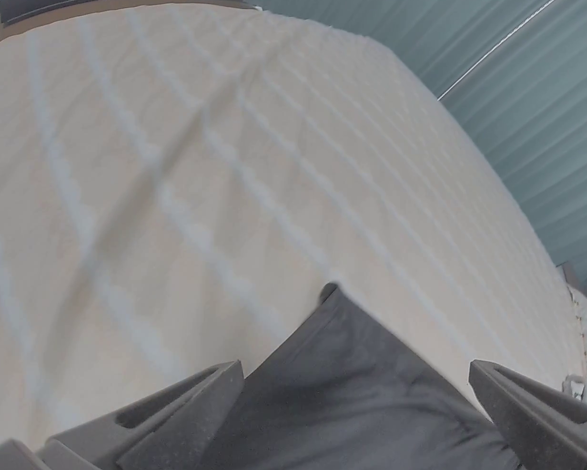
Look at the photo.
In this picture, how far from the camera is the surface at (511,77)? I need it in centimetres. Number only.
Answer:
78.1
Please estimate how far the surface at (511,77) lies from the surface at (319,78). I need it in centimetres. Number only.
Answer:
114.2
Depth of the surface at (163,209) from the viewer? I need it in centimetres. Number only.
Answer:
20.1
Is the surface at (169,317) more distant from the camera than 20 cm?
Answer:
nope
